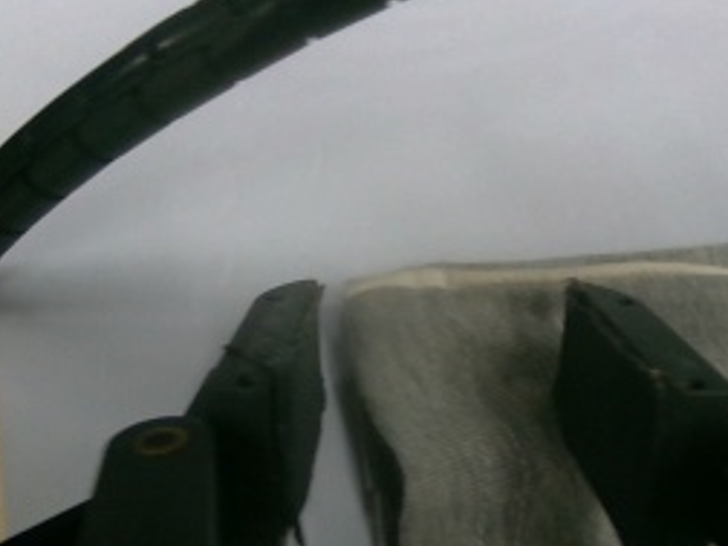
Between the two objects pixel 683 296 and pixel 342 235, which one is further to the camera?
pixel 342 235

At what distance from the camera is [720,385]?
0.07 m

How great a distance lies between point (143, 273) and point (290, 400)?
67 mm

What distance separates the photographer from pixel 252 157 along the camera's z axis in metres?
0.14

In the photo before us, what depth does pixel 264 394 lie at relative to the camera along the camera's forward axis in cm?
6.9

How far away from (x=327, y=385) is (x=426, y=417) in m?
0.02

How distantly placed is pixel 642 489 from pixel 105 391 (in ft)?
0.30

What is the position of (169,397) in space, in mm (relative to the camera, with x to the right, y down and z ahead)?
(-35, 23, 115)

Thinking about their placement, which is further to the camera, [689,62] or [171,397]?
[689,62]

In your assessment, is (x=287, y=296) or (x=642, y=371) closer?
(x=642, y=371)

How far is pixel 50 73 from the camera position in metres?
0.16

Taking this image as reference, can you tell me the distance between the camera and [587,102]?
15.3 centimetres

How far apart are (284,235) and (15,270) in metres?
0.06

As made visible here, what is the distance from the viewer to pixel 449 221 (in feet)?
0.44

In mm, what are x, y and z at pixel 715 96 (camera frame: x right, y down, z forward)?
(88, -44, 154)

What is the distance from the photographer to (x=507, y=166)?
143 mm

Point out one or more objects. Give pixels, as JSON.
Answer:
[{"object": "black cable", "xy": [105, 117]}]

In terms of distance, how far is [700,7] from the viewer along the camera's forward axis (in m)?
0.17
